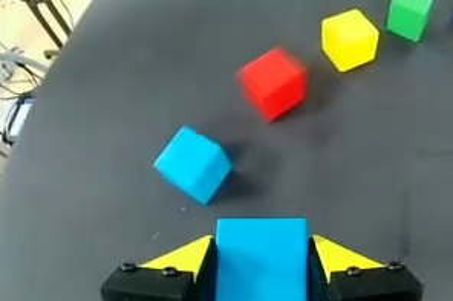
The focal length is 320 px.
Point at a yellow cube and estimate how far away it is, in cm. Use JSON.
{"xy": [349, 38], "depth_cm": 21.4}
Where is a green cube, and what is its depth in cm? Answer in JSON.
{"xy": [410, 5], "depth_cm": 22.8}
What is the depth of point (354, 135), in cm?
20.9
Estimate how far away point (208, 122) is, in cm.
22.5
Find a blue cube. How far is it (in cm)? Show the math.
Pixel: (193, 164)
Edges: (168, 145), (221, 181)
Size in the image = √((221 - 168)² + (181 - 145)²) = 64 px
Physical size ≈ 3.8 cm
Depth = focal length · physical size / size in the image = 320 · 3.8 / 64 = 19.0 cm
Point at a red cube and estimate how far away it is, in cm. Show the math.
Pixel: (274, 80)
Edges: (259, 58), (291, 106)
Size in the image = √((291 - 259)² + (106 - 58)²) = 58 px
Physical size ≈ 3.8 cm
Depth = focal length · physical size / size in the image = 320 · 3.8 / 58 = 21.0 cm
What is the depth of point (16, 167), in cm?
22.2
